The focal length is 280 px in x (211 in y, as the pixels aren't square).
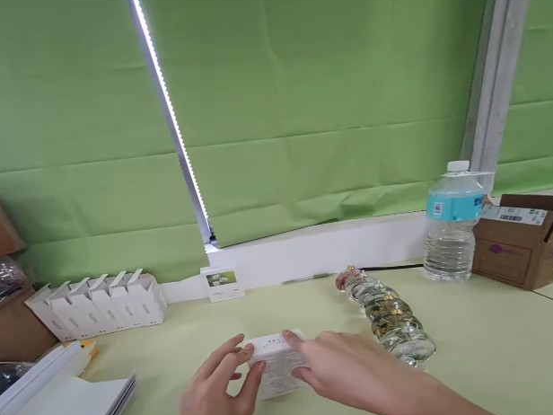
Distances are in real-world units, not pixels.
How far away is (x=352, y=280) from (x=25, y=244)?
0.689 metres

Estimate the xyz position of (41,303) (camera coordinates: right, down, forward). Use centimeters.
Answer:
(-44.3, 23.7, 48.0)

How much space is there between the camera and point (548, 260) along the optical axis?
51.4 centimetres

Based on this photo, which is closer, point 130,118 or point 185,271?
point 130,118

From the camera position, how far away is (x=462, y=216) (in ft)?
1.712

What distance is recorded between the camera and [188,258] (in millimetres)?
579

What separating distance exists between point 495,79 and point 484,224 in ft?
1.342

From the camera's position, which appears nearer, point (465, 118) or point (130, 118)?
point (130, 118)

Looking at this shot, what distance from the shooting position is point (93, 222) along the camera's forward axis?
0.571m

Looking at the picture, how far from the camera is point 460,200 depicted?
520 millimetres

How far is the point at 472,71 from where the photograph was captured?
698mm

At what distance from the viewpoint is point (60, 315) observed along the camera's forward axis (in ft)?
1.593

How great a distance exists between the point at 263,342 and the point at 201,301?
0.322 m

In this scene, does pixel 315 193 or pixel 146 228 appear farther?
pixel 315 193

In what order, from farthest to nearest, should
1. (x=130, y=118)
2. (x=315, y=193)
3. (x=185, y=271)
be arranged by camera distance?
1. (x=315, y=193)
2. (x=185, y=271)
3. (x=130, y=118)

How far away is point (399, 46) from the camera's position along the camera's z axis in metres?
0.638

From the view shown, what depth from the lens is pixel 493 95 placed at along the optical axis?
0.687m

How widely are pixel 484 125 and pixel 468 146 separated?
63 millimetres

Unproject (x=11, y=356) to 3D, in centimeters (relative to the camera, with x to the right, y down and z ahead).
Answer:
(-47.9, 35.4, 43.9)

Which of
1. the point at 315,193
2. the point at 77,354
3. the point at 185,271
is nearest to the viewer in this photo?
the point at 77,354

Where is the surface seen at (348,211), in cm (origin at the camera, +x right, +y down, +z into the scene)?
(18.5, 1.9, 74.5)

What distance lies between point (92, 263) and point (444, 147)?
0.910m

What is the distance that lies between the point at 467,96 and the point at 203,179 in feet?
2.141
